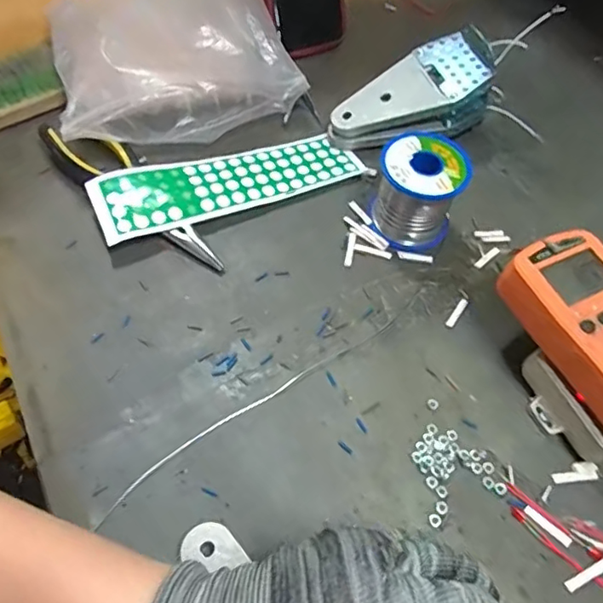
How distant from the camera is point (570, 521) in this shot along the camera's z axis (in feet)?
1.095

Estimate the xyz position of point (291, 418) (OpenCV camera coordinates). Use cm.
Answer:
(-0.6, 7.5, 35.7)

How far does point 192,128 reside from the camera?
1.570 ft

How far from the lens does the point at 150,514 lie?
0.323m

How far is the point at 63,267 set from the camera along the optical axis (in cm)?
41.3

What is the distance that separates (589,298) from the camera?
333mm

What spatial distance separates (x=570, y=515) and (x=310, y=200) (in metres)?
0.290

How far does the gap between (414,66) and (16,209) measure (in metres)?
0.355

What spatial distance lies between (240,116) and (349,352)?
24.3 cm

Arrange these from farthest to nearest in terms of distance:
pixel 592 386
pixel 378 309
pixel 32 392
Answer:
pixel 378 309, pixel 32 392, pixel 592 386

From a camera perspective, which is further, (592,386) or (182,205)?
(182,205)

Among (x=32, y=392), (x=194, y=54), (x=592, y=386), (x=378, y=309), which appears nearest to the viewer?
(x=592, y=386)

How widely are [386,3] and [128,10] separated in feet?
0.998

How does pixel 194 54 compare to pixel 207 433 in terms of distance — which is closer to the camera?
pixel 207 433

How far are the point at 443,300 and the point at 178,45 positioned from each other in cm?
30.2

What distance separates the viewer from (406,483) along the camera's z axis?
1.115ft

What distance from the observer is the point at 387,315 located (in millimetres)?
406

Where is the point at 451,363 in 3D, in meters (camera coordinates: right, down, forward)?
(0.105, 0.043, 0.388)

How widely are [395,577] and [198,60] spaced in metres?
0.421

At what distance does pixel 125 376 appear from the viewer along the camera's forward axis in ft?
1.214

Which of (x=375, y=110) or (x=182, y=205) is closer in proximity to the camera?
(x=182, y=205)

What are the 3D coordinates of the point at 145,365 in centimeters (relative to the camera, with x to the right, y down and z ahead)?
(-10.6, 4.3, 37.6)

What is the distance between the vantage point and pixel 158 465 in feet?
1.103
